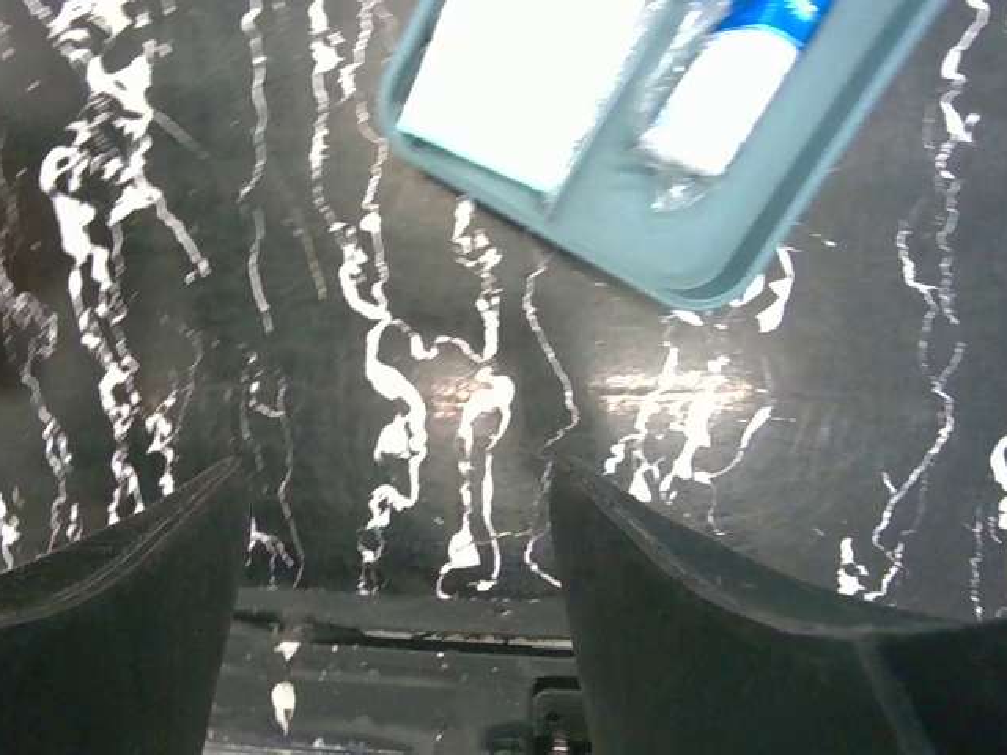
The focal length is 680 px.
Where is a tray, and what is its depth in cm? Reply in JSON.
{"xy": [691, 252], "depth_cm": 27.3}
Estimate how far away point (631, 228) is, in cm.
27.5
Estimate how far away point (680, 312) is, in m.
0.281
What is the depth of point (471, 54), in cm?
26.3
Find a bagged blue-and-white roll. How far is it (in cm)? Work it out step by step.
Pixel: (696, 137)
Edge pixels: (699, 52), (771, 100)
Apparent span = √((771 − 699)² + (100 − 52)²) = 87 px
Real span ≈ 3.0 cm
Depth = focal length × real span / apparent span = 680 × 3.0 / 87 = 23.4 cm
